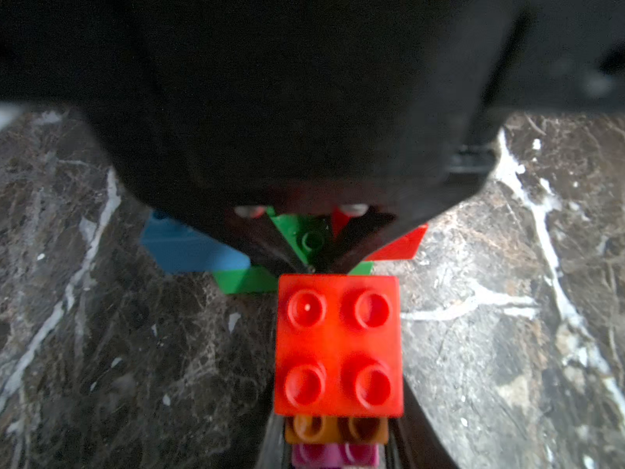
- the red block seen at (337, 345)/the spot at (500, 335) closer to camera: red block seen at (337, 345)
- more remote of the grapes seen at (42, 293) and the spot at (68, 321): grapes not found
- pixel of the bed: no bed in view
